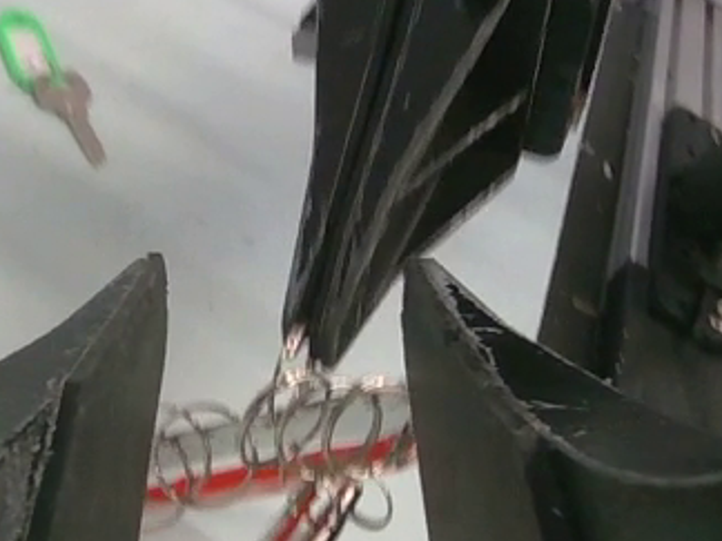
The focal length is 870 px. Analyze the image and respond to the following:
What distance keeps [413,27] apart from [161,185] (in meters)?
0.215

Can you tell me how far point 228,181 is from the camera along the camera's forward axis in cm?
38.1

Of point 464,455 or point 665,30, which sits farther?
point 665,30

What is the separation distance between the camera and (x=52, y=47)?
0.379 m

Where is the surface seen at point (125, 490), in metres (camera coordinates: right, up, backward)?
(-0.031, -0.029, -0.115)

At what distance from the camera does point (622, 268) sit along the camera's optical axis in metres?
0.474

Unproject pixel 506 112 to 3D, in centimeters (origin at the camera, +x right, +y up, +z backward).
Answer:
(3.4, 3.7, -20.5)

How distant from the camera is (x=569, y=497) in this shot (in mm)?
64

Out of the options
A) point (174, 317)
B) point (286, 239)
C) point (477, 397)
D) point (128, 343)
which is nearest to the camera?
point (477, 397)

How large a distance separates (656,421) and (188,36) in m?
0.381

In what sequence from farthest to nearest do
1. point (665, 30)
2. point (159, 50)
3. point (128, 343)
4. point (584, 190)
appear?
point (665, 30), point (584, 190), point (159, 50), point (128, 343)

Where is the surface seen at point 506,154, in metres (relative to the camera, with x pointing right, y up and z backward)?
(0.036, 0.029, -0.218)

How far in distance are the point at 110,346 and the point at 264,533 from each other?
0.690 feet

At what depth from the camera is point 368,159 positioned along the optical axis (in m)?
0.173

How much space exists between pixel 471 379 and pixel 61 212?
271mm

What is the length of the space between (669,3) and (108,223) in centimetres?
54.8

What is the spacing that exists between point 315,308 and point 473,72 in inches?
2.72

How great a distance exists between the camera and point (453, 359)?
10.6 cm

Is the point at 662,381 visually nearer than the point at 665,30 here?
Yes

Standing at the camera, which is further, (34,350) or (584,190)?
(584,190)

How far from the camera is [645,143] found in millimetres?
550

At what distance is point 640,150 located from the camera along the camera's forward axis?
0.548 meters

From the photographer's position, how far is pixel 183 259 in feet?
1.136
